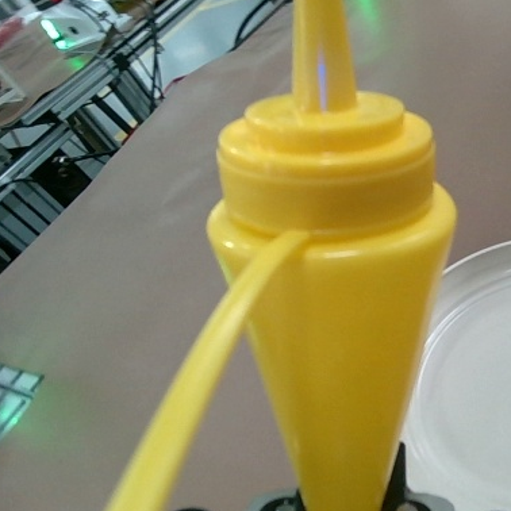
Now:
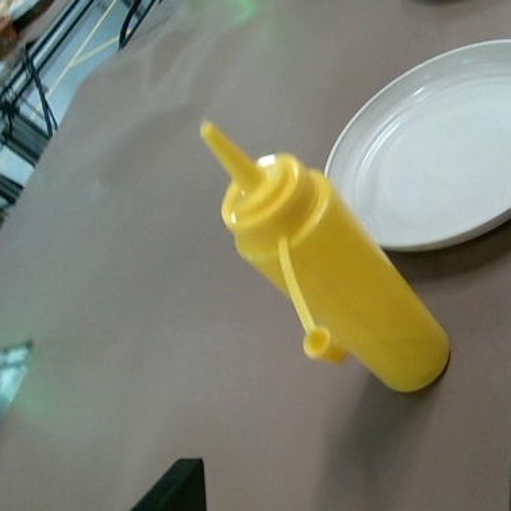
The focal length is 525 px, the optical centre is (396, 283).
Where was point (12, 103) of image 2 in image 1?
[126, 57]
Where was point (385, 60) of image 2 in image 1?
[496, 190]
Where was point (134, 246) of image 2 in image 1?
[172, 306]
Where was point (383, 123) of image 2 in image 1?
[470, 289]
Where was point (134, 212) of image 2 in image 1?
[185, 261]
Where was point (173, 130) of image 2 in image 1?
hidden
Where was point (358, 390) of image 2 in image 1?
out of view
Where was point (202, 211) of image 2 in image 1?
hidden
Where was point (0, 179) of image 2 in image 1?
[97, 128]
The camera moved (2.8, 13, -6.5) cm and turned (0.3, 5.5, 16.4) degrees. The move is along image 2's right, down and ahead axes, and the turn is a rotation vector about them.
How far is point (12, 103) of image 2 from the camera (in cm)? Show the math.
Match in image 1: (126, 57)
Lens distortion: too large to triangulate
Depth ≈ 142.0 cm
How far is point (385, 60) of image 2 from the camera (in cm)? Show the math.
Match in image 1: (496, 190)
Lens distortion: small
Without the rotation = (496, 190) rotated by (-0.3, -5.5, -16.4) degrees = (416, 177)
Shift in y = 177 − 60 = 117 px
Pixels from centre = 177 − 283 = -106 px
Depth = (focal length × move down − pixels from centre × move ahead) ÷ shift = (525 × 13 − (-106) × (-6.5)) ÷ 117 = (6825 − 689) ÷ 117 = 6136 ÷ 117 = 52.4 cm
